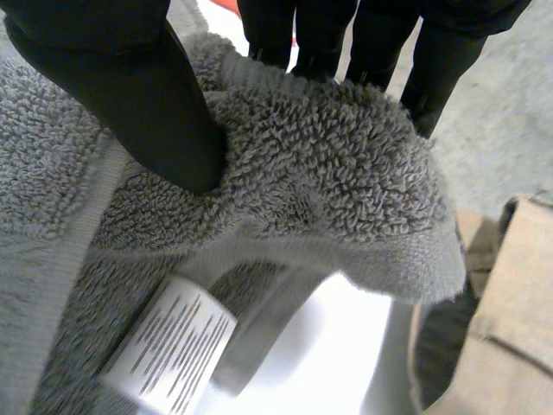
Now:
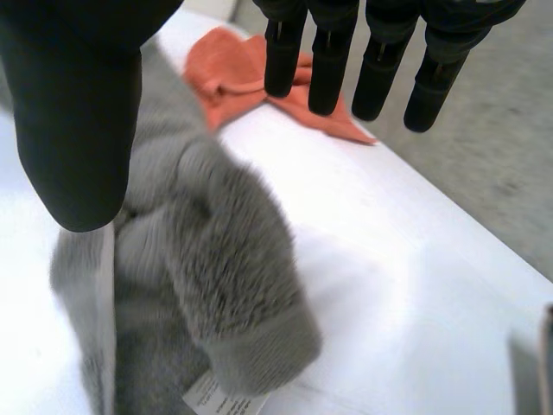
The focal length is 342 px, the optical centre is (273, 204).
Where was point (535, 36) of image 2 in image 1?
out of view
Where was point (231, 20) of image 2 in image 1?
out of view
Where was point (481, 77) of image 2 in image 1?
out of view
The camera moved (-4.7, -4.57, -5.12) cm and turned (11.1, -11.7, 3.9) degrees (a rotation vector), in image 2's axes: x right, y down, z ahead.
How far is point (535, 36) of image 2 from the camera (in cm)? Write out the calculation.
In image 1: out of view, so can't triangulate
Depth by eye ≈ 49.4 cm
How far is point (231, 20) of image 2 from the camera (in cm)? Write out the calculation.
In image 1: out of view, so can't triangulate
Depth by eye ≈ 91.7 cm
